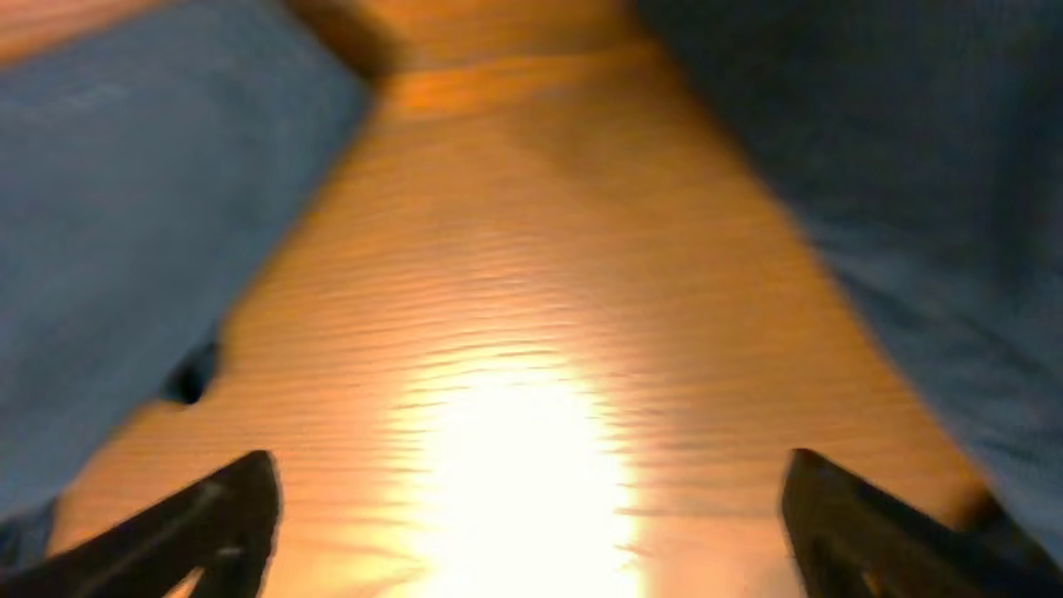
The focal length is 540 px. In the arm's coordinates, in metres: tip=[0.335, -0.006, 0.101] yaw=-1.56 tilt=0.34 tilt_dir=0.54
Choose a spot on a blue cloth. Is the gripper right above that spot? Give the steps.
Blue cloth: at (178, 122)
Going straight down, the gripper lands at: (580, 350)
Gap right in the image ≈ -0.167 m
Gap up in the image ≈ 0.088 m
Image right, in the arm's axes = (cos(yaw), sin(yaw)) = (cos(-1.56), sin(-1.56)) = (0.011, -1.000)
Image up, in the arm's axes = (-sin(yaw), cos(yaw)) = (1.000, 0.011)
Move = gap right · image right + gap up · image up = -0.167 · (0.011, -1.000) + 0.088 · (1.000, 0.011) = (0.086, 0.168) m
New position = tip + move = (0.335, -0.006) + (0.086, 0.168) = (0.421, 0.162) m
Distance to move = √(0.086² + 0.168²) = 0.189 m
Lined up (within 0.02 m)? 0.189 ≥ 0.02, so no
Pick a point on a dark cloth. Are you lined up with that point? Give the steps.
Dark cloth: at (887, 100)
Going straight down, the gripper lands at: (580, 350)
Gap right in the image ≈ 0.094 m
Gap up in the image ≈ 0.086 m
Image right, in the arm's axes = (cos(yaw), sin(yaw)) = (cos(-1.56), sin(-1.56)) = (0.011, -1.000)
Image up, in the arm's axes = (-sin(yaw), cos(yaw)) = (1.000, 0.011)
Move = gap right · image right + gap up · image up = 0.094 · (0.011, -1.000) + 0.086 · (1.000, 0.011) = (0.087, -0.093) m
New position = tip + move = (0.335, -0.006) + (0.087, -0.093) = (0.422, -0.099) m
Distance to move = √(0.087² + (-0.093)²) = 0.127 m
Lined up (within 0.02 m)? 0.127 ≥ 0.02, so no
